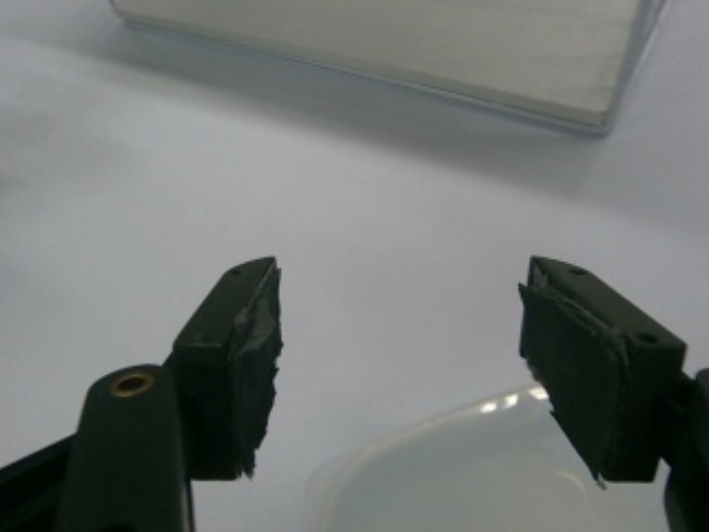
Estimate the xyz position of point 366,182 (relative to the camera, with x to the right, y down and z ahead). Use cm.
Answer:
(0.7, -4.6, 27.0)

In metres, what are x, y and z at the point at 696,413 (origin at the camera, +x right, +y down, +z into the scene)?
(0.045, 0.020, 0.063)

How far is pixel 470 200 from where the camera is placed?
0.817 ft

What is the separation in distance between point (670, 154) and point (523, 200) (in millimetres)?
74

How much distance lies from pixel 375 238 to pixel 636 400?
0.19 m

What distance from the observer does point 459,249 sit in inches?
9.40

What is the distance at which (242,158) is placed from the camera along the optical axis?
302mm

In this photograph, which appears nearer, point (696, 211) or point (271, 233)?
point (696, 211)

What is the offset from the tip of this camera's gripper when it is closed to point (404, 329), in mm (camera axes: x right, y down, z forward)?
(13, 23, 115)

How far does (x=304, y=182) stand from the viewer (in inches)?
11.06

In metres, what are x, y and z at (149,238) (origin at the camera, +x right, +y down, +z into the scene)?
(-0.124, -0.017, 0.292)

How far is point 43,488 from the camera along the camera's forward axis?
0.06 m

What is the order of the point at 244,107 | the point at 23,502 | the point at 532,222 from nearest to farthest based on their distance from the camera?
the point at 23,502, the point at 532,222, the point at 244,107

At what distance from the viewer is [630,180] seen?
0.23m

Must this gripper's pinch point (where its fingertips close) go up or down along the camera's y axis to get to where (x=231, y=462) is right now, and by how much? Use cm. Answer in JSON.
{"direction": "down", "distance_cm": 2.4}

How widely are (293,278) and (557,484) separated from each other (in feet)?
0.50

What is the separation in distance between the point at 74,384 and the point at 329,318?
0.14 meters

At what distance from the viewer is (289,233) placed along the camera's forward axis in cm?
26.8

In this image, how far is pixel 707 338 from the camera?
19.4 centimetres

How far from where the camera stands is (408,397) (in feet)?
0.70

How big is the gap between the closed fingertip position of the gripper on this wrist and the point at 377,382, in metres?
0.12

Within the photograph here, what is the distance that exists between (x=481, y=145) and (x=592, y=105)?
0.190 feet

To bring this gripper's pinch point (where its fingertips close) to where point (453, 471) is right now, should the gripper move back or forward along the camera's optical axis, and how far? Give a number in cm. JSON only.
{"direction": "forward", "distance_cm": 8.3}

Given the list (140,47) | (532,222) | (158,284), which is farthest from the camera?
(140,47)

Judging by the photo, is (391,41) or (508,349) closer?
(508,349)

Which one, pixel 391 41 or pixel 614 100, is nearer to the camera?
pixel 614 100

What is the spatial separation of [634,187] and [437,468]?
162 millimetres
